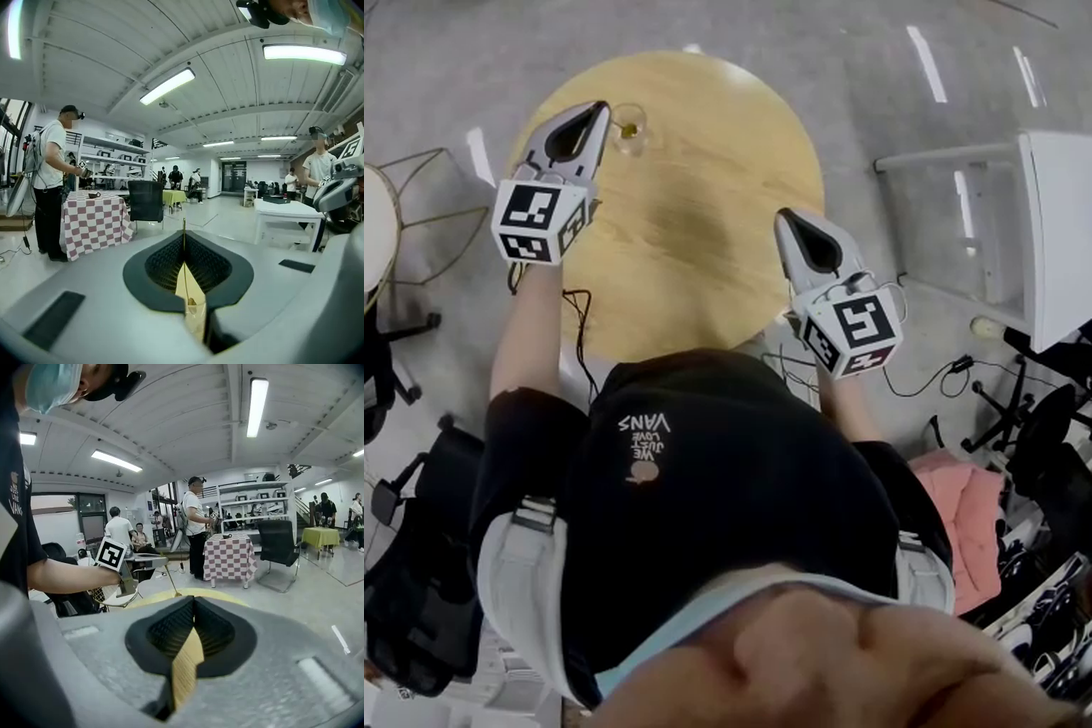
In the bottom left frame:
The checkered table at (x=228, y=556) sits 1.41 meters from the camera.
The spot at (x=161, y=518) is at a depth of 5.06 meters.
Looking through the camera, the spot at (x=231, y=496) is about 6.76 meters away.
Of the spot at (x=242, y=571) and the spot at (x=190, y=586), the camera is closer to the spot at (x=242, y=571).
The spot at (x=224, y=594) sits 0.49 meters from the camera.
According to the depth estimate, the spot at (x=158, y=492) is 5.65 meters from the camera.
